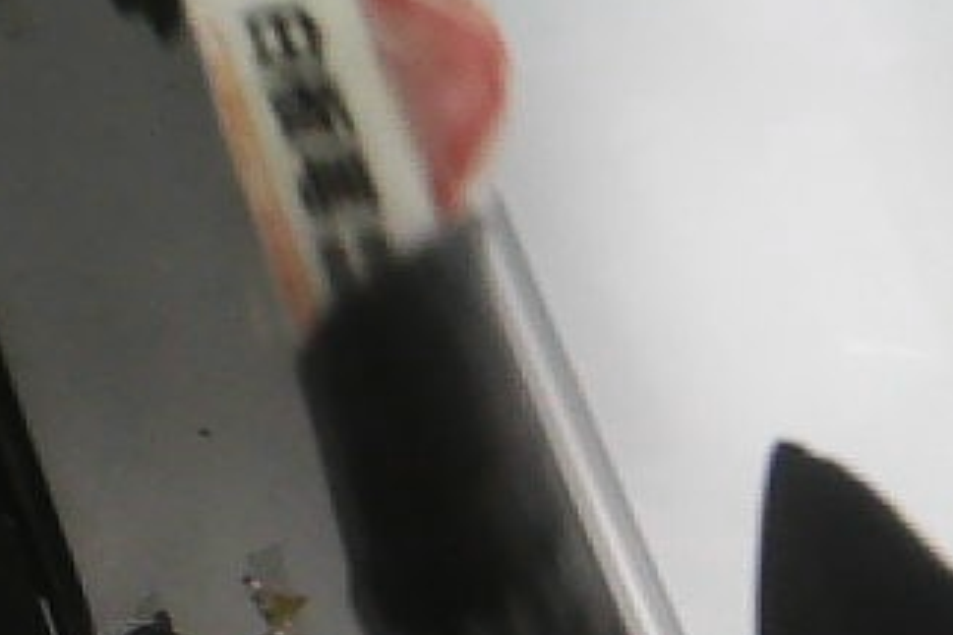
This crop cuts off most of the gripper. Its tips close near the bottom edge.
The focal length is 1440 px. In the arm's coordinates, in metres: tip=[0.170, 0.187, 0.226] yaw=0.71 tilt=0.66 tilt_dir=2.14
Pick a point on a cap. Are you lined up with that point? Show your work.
Cap: at (461, 521)
Spot straight below the gripper: (358, 615)
Gap right in the image ≈ 0.006 m
Gap up in the image ≈ 0.005 m
Image right, in the arm's axes = (cos(yaw), sin(yaw)) = (cos(0.71), sin(0.71)) = (0.758, 0.652)
Image up, in the arm's axes = (-sin(yaw), cos(yaw)) = (-0.652, 0.758)
Move = gap right × image right + gap up × image up = 0.006 × (0.758, 0.652) + 0.005 × (-0.652, 0.758) = (0.001, 0.008) m
Goal = tip + move = (0.170, 0.187) + (0.001, 0.008) = (0.171, 0.195) m
Distance to move = √(0.001² + 0.008²) = 0.008 m
Lined up (within 0.02 m)? 0.008 < 0.02, so yes
